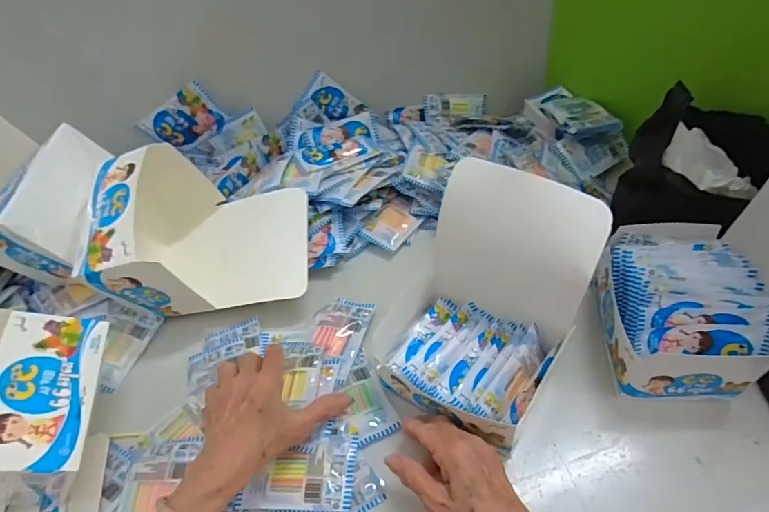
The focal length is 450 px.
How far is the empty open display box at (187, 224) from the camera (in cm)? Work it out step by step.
Edges: (87, 229), (307, 229)
Real size ≈ 24.7 cm
Size in pixels = 307 - 87 = 220 px
Distance = focal length × real size / size in pixels = 450 × 24.7 / 220 = 50.5 cm
